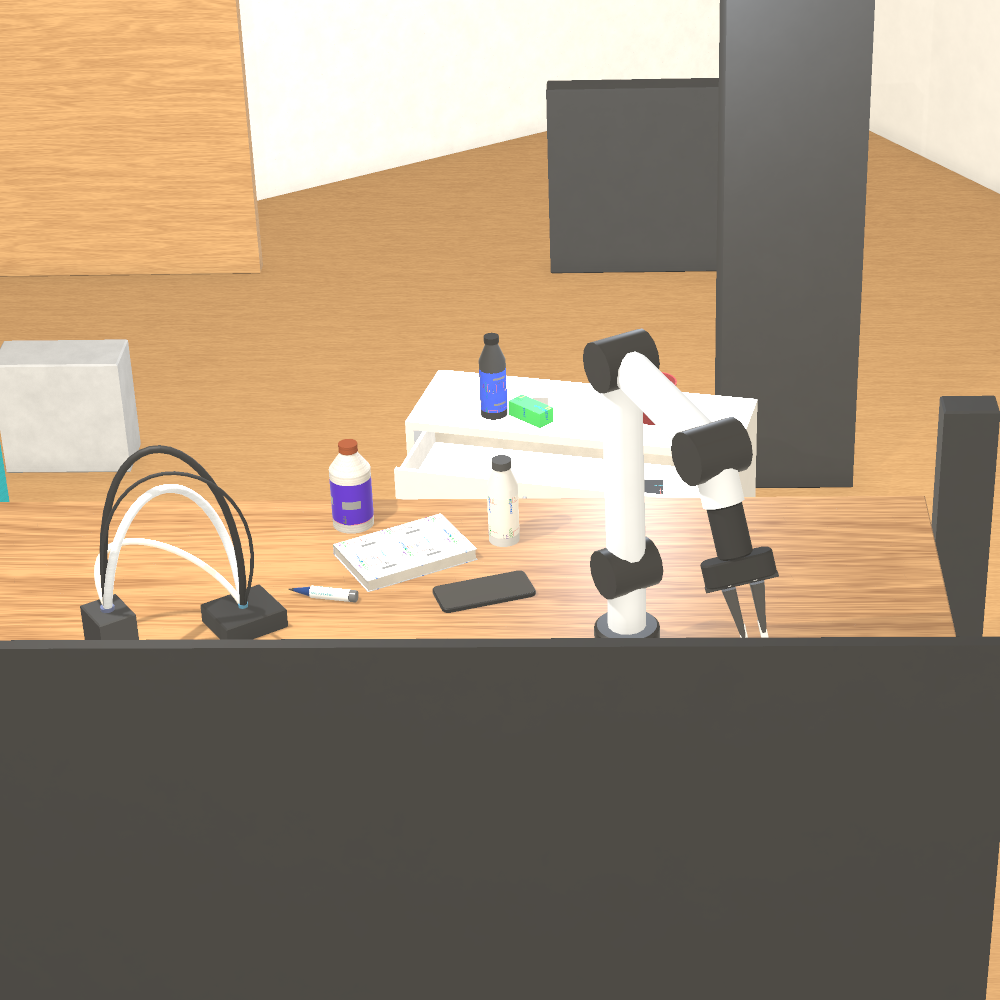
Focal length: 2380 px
The phone near column 483, row 591 is at a depth of 3.56 m.
Depth-wise, of point column 831, row 160 and the bottle near column 502, row 503, the nearer is the bottle near column 502, row 503.
The book near column 404, row 552 has a depth from the camera of 3.64 m.
In the depth comparison of point column 736, row 893 and point column 252, row 495, the closer one is point column 736, row 893.
In this image, the depth of point column 631, row 411 is roughly 3.23 m.
The image puts point column 508, row 475 at a depth of 3.64 m.
Measured from the camera, point column 481, row 580 is 3.59 m away.
As the crow flies, the bottle near column 502, row 503 to the book near column 404, row 552 is 0.17 m.
